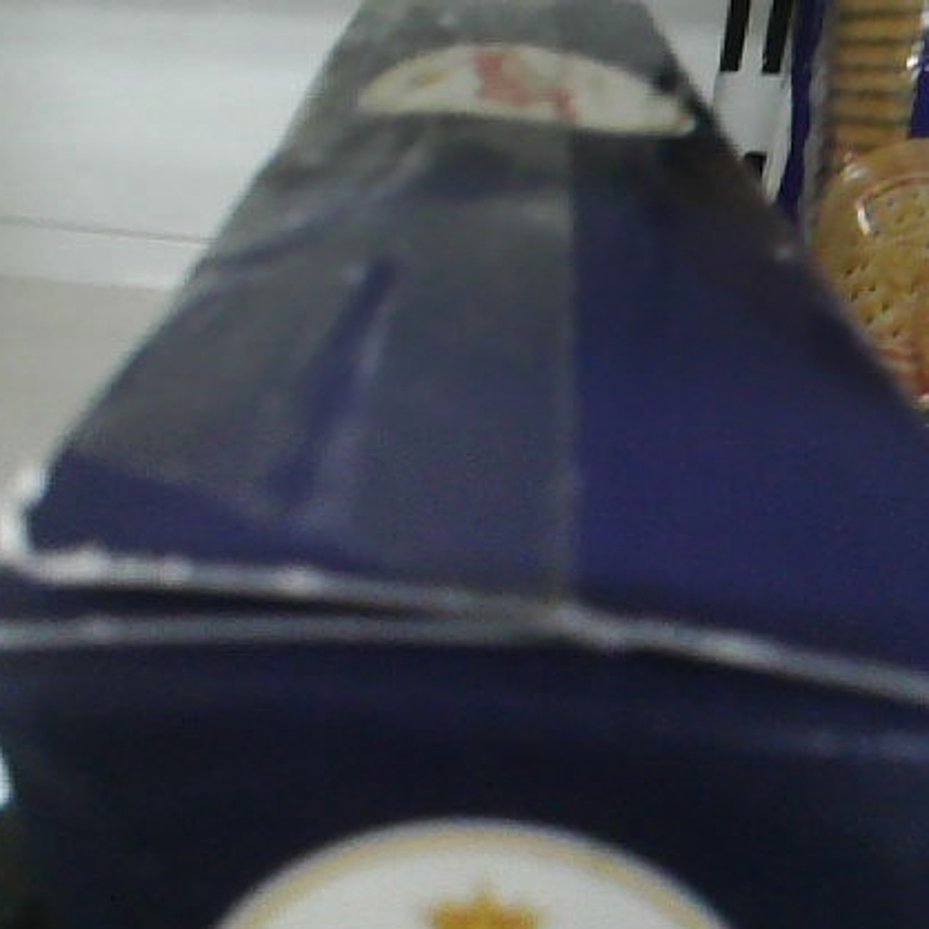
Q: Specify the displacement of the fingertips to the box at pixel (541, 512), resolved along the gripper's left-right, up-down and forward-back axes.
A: Right by 5 mm, then up by 52 mm, then back by 52 mm.
